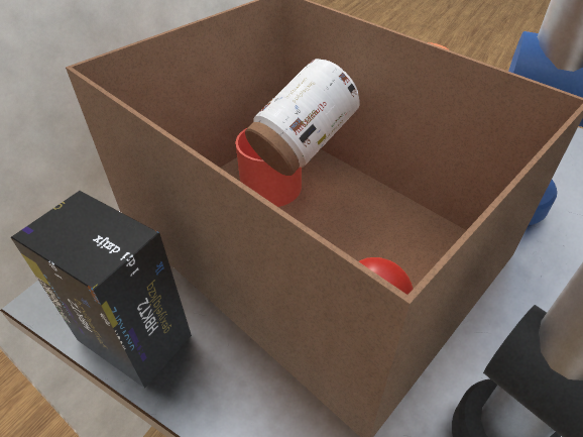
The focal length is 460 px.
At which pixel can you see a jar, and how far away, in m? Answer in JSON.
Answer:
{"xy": [304, 116], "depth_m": 0.499}

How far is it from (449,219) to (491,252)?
200 mm

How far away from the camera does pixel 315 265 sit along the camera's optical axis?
1.013 feet

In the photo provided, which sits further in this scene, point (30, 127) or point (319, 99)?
point (30, 127)

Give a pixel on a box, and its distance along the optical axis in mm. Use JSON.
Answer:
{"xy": [108, 284], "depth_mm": 348}

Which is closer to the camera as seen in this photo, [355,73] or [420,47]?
[420,47]

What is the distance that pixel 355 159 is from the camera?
2.195ft

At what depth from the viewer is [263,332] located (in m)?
0.45

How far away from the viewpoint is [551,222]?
0.60m

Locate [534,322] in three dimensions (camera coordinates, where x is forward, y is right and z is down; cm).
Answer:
(31.1, 16.8, 7.2)

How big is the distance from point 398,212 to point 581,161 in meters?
0.33

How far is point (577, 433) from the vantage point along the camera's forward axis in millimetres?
286

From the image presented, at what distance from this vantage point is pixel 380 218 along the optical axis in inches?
23.83

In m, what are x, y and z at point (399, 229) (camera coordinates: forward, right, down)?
(0.591, 0.142, 0.014)

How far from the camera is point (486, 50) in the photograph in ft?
8.29

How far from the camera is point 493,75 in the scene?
0.45 metres

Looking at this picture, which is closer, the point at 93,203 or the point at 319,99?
the point at 93,203

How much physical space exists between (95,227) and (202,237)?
9.4 cm

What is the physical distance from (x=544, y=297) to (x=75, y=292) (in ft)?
1.60
